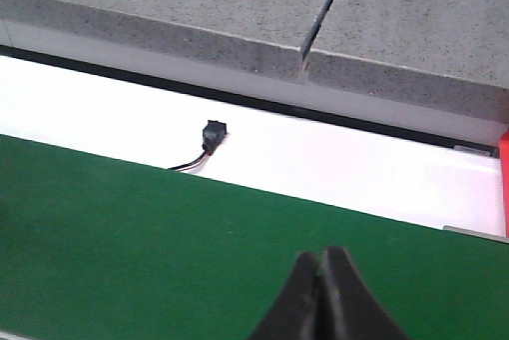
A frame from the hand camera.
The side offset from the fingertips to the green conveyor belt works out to 0.118 m left.
